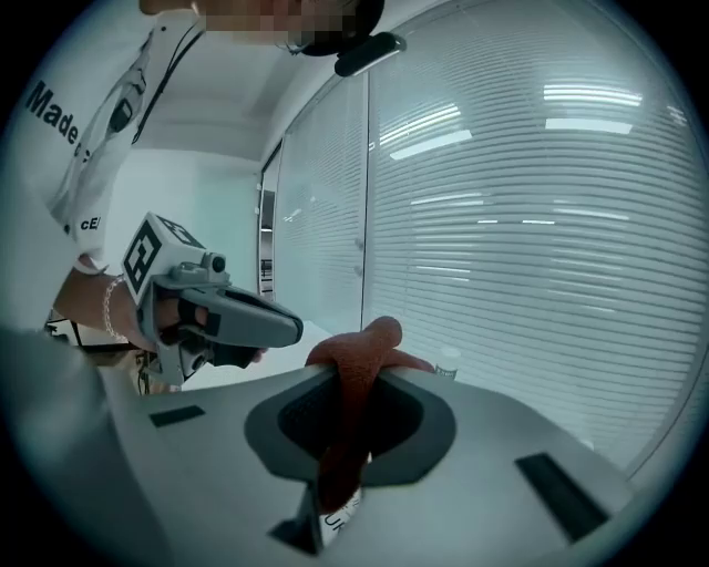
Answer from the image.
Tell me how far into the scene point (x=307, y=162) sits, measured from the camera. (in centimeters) 81.1
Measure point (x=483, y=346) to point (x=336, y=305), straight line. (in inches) 22.5
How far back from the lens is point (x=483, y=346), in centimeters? 34.3
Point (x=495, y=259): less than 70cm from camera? yep
